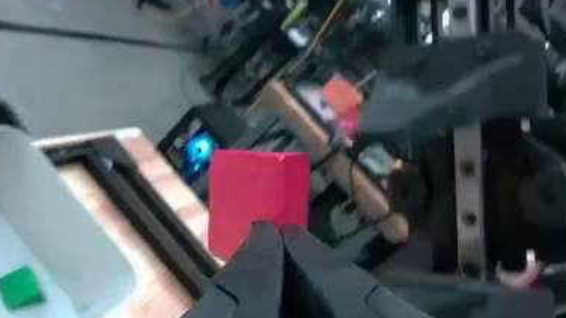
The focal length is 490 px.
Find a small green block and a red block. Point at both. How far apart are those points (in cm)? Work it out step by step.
Small green block: at (20, 291), depth ≈ 42.5 cm
Red block: at (258, 180), depth ≈ 11.3 cm
Gap across the image ≈ 21.9 cm
Depth gap = 42.5 - 11.3 = 31.2 cm
Straight-line distance = √(gap across the image² + depth gap²) = √(21.9² + 31.2²) = 38.1 cm
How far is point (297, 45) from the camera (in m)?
3.62
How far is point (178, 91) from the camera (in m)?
3.55
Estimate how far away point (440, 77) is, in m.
0.18
